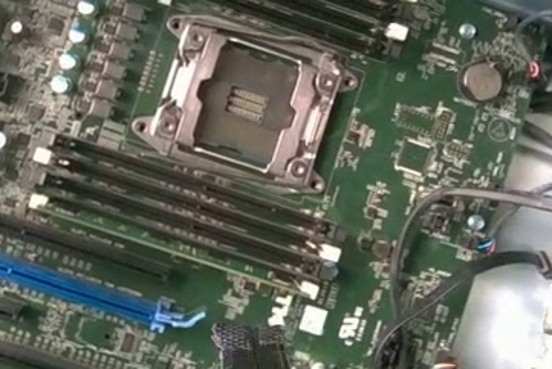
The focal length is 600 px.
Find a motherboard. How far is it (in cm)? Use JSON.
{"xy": [214, 106], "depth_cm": 31.1}
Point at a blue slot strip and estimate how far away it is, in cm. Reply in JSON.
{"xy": [0, 267], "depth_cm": 29.9}
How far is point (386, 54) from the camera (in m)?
0.305
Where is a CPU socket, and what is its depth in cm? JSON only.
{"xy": [248, 95], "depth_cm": 31.3}
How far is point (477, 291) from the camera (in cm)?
33.3
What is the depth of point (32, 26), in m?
0.311
